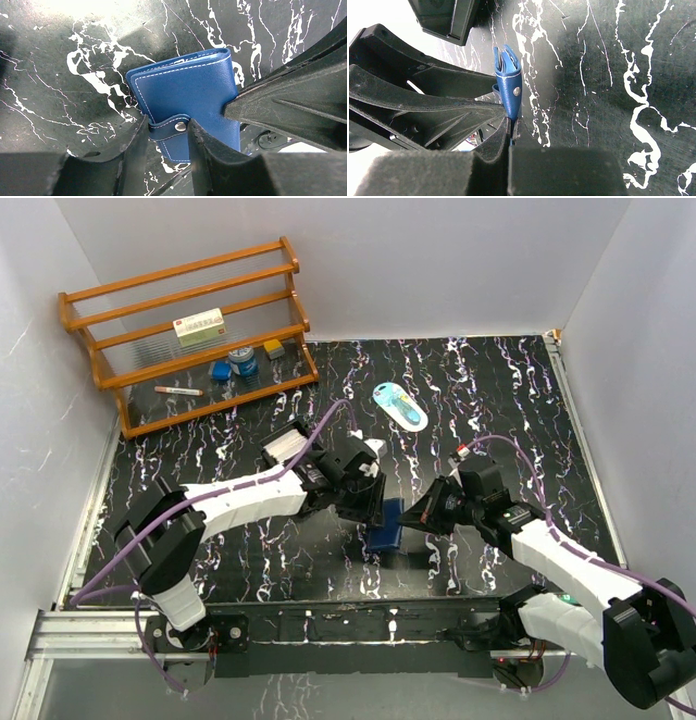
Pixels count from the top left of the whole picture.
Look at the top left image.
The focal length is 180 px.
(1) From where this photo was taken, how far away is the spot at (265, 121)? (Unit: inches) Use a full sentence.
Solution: The camera sees the spot at (265, 121) at a depth of 5.2 in.
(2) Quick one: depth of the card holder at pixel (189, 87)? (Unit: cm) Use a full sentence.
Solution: From the lens, the card holder at pixel (189, 87) is about 13.1 cm away.
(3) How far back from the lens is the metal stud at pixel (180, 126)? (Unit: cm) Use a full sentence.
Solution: In this image, the depth of the metal stud at pixel (180, 126) is roughly 14.2 cm.
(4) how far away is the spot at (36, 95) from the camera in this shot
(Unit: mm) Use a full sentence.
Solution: The estimated depth of the spot at (36, 95) from the camera is 152 mm.
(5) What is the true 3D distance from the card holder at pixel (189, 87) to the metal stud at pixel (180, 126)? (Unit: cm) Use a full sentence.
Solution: A string stretched from the card holder at pixel (189, 87) to the metal stud at pixel (180, 126) would measure 3.3 cm.
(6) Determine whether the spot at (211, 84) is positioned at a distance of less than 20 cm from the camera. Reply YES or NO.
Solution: YES.
